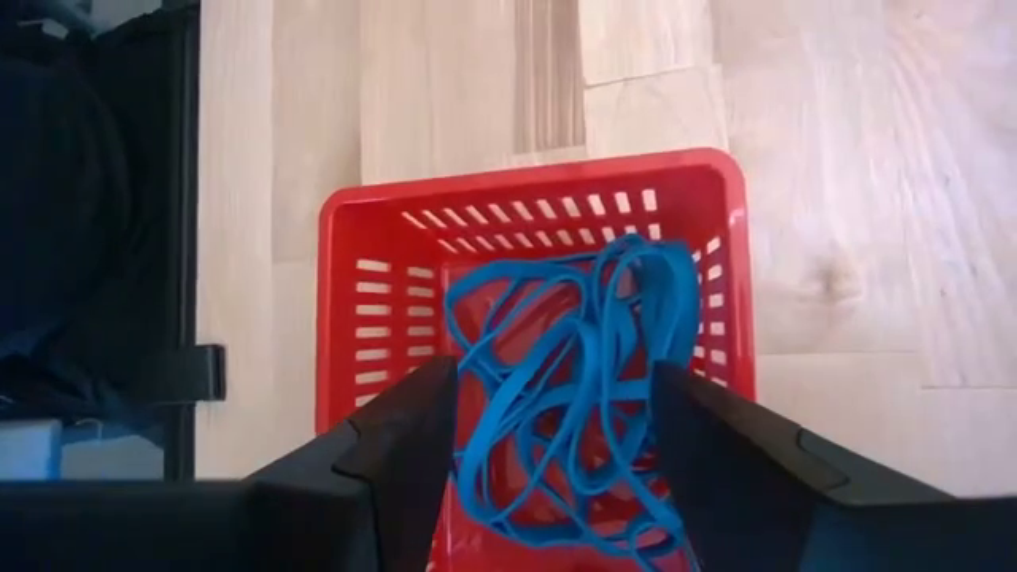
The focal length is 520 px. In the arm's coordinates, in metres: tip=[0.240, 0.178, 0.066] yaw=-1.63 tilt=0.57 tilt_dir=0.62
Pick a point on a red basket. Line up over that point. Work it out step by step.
Red basket: at (415, 231)
Spot straight below the gripper: (601, 364)
Error right in the picture ≈ -0.057 m
Error up in the picture ≈ 0.041 m
Picture right, in the arm's axes = (cos(yaw), sin(yaw)) = (cos(-1.63), sin(-1.63)) = (-0.059, -0.998)
Picture up, in the arm's axes = (-sin(yaw), cos(yaw)) = (0.998, -0.059)
Move = error right × picture right + error up × picture up = -0.057 × (-0.059, -0.998) + 0.041 × (0.998, -0.059) = (0.044, 0.054) m
Goal = tip + move = (0.240, 0.178) + (0.044, 0.054) = (0.284, 0.232) m
Length of the move = √(0.044² + 0.054²) = 0.070 m
Lined up already (within 0.02 m)? 0.070 ≥ 0.02, so no
